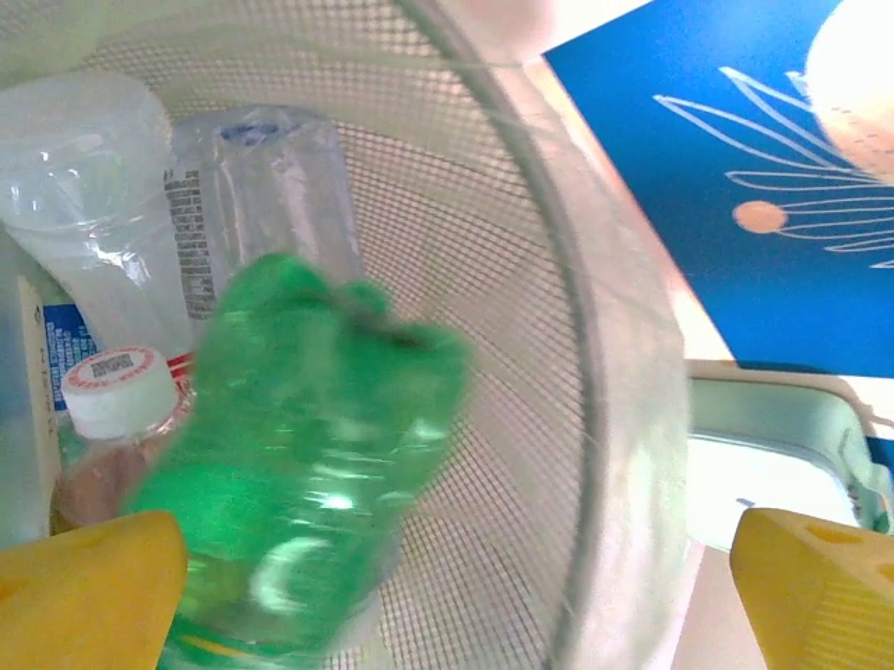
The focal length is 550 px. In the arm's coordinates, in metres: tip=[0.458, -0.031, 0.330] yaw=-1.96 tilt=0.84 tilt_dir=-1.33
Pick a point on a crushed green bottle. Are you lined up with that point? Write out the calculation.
Crushed green bottle: pixel (314, 438)
Going straight down, the gripper lands at: (333, 489)
Gap right in the picture ≈ -0.004 m
Gap up in the picture ≈ 0.012 m
Picture right, in the arm's axes = (cos(yaw), sin(yaw)) = (cos(-1.96), sin(-1.96)) = (-0.379, -0.925)
Picture up, in the arm's axes = (-sin(yaw), cos(yaw)) = (0.925, -0.379)
Move = gap right · picture right + gap up · picture up = -0.004 · (-0.379, -0.925) + 0.012 · (0.925, -0.379) = (0.013, -0.001) m
Target = tip + move = (0.458, -0.031) + (0.013, -0.001) = (0.471, -0.032) m
Distance to move = √(0.013² + (-0.001)²) = 0.013 m
Lined up (within 0.02 m)? 0.013 < 0.02, so yes
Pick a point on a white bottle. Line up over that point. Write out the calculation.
White bottle: pixel (85, 136)
Going straight down, the gripper lands at: (333, 489)
Gap right in the picture ≈ -0.038 m
Gap up in the picture ≈ 0.091 m
Picture right, in the arm's axes = (cos(yaw), sin(yaw)) = (cos(-1.96), sin(-1.96)) = (-0.379, -0.925)
Picture up, in the arm's axes = (-sin(yaw), cos(yaw)) = (0.925, -0.379)
Move = gap right · picture right + gap up · picture up = -0.038 · (-0.379, -0.925) + 0.091 · (0.925, -0.379) = (0.099, 0.001) m
Target = tip + move = (0.458, -0.031) + (0.099, 0.001) = (0.557, -0.030) m
Distance to move = √(0.099² + 0.001²) = 0.099 m
Already lined up (within 0.02 m)? 0.099 ≥ 0.02, so no
